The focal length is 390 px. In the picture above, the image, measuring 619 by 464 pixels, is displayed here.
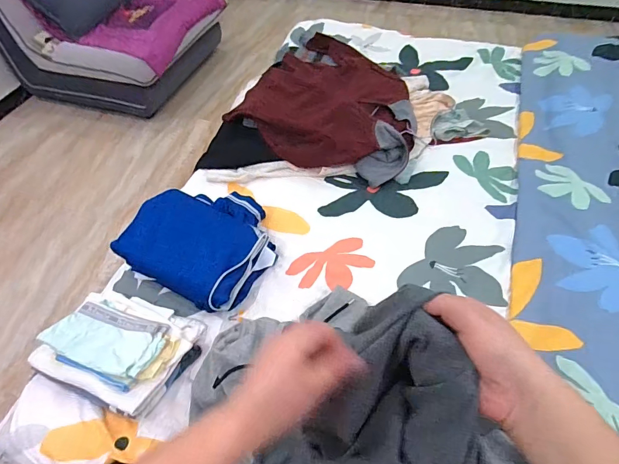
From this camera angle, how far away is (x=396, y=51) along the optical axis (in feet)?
5.24

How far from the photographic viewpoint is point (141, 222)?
0.94 m

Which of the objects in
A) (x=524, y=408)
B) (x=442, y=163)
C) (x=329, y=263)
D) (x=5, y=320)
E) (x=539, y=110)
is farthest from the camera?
(x=5, y=320)

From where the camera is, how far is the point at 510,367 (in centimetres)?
27.5

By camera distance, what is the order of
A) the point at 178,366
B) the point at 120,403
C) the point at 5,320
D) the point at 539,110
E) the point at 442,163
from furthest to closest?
the point at 5,320 → the point at 539,110 → the point at 442,163 → the point at 178,366 → the point at 120,403

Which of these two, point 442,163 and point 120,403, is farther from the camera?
point 442,163

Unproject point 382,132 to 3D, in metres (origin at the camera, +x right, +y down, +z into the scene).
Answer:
(0.218, -0.299, 1.177)

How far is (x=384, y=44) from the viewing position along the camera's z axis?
1626 millimetres

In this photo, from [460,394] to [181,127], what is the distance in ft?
7.77

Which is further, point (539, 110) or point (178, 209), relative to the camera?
point (539, 110)

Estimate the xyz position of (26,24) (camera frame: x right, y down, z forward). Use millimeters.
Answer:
(-1601, -1172, 2154)

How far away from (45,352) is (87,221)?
1266 mm

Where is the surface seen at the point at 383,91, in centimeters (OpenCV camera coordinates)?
(24.1, -46.2, 129.0)

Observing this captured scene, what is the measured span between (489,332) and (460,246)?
75.8 cm

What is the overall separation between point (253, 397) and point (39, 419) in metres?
0.66

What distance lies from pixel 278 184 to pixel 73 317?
2.035ft

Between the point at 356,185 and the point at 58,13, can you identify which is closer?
the point at 356,185

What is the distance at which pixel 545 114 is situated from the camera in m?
1.33

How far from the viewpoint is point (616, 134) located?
1210 mm

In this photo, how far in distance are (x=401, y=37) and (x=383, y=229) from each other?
39.99 inches

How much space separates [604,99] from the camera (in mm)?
1319

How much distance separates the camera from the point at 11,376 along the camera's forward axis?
1424 millimetres

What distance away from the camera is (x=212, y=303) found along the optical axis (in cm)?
82.9
